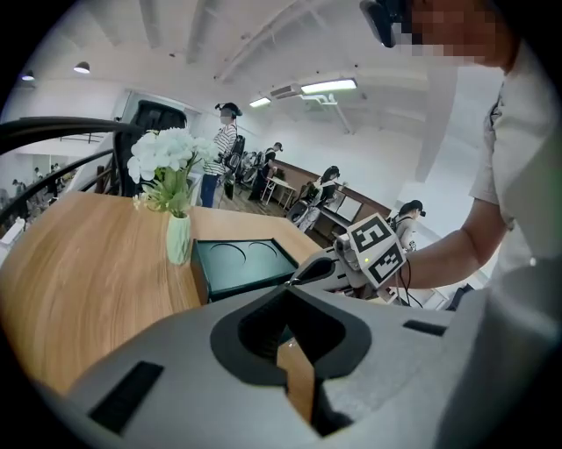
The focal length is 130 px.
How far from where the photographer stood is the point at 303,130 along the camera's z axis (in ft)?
12.432

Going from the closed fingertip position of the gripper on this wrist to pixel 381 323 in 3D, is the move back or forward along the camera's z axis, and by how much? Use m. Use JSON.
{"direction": "back", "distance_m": 0.066}

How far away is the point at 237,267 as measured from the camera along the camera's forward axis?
267mm

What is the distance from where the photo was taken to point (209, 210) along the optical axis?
578 mm

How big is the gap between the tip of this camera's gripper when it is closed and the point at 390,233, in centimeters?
14.4

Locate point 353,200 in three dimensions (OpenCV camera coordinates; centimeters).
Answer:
(134.9, -41.7, 231.6)

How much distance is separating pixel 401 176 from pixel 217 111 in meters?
6.096

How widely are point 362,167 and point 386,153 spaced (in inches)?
25.77

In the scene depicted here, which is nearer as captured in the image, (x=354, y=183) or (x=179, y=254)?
(x=179, y=254)

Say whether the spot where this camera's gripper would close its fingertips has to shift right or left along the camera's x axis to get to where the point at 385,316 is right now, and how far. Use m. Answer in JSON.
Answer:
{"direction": "right", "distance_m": 0.044}

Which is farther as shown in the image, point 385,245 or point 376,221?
point 376,221

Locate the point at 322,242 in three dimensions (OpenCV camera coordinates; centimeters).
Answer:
(96.3, 47.8, 304.5)

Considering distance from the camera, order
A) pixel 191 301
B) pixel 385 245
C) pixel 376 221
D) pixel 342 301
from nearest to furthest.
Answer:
1. pixel 342 301
2. pixel 385 245
3. pixel 376 221
4. pixel 191 301

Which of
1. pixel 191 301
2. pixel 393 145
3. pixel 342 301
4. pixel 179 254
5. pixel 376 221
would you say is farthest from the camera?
pixel 393 145

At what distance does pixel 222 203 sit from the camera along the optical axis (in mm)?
2629

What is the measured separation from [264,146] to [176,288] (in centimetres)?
586.0

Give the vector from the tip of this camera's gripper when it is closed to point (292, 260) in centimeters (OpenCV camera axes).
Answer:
(2.2, 5.3, 25.3)

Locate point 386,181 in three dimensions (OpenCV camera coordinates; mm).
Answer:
(2225, -880, 2326)

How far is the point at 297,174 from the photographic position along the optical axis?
13.101ft

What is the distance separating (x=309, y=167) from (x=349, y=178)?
47.74 inches

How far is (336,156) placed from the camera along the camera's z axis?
3.090 meters

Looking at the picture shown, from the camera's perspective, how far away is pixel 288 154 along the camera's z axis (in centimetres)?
417.9

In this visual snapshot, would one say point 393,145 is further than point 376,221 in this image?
Yes

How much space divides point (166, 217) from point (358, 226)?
56.5 cm

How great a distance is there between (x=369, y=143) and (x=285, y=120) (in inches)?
128.68

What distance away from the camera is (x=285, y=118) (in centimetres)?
429.7

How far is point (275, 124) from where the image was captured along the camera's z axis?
4.659 meters
